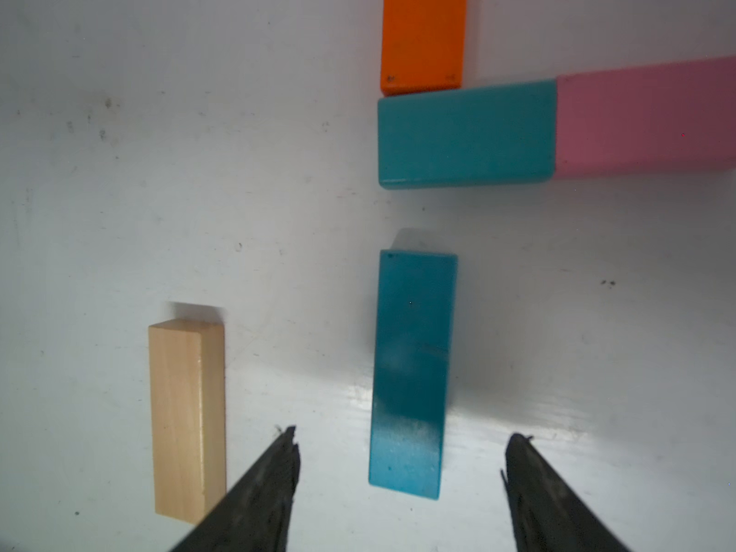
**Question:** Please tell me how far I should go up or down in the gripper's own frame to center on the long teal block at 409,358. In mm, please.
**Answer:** Up 8 mm.

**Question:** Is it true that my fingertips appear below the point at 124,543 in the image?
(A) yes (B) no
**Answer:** B

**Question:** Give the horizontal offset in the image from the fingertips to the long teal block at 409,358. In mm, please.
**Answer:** Right 1 mm.

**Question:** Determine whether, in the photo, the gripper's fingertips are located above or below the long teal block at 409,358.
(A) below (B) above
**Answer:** A

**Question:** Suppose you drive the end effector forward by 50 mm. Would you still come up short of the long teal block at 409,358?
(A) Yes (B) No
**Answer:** B

